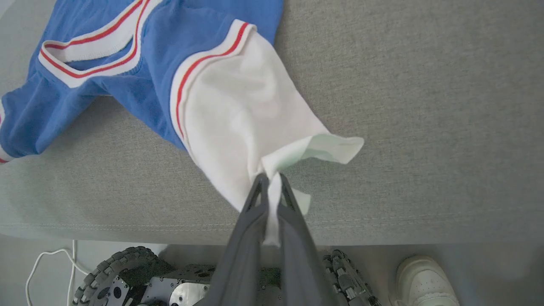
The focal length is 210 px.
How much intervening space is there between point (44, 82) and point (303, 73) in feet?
0.912

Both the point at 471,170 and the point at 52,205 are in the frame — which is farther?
the point at 52,205

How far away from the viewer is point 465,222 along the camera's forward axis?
14.2 cm

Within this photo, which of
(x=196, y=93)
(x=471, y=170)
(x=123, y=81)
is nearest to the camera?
(x=196, y=93)

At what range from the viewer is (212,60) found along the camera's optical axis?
12.6 centimetres

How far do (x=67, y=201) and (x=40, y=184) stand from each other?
0.149 feet

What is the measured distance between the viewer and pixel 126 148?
0.678 ft

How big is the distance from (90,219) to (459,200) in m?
0.352

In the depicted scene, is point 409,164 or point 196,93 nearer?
point 196,93

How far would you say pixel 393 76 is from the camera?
0.456 feet

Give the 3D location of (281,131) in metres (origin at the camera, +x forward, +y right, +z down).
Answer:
(0.126, 0.007, -0.013)

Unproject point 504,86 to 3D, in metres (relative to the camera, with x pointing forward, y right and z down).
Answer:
(0.127, 0.151, -0.042)

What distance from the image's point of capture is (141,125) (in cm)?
19.9

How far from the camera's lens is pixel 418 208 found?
0.148 m

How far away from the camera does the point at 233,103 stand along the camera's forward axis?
11.6 centimetres

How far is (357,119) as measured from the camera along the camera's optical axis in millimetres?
147

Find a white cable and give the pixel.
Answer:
[45, 253]

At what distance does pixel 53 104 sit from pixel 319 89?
10.97 inches
